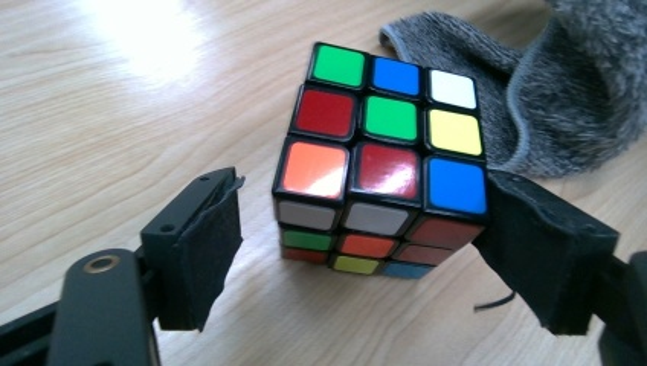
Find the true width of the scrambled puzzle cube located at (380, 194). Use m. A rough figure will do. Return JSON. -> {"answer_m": 0.05}
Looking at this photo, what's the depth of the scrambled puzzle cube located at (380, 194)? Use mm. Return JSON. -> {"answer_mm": 73}
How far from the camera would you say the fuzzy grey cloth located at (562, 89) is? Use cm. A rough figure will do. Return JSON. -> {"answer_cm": 17}
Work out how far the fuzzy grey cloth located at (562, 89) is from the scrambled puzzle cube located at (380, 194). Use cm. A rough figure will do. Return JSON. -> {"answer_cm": 16}
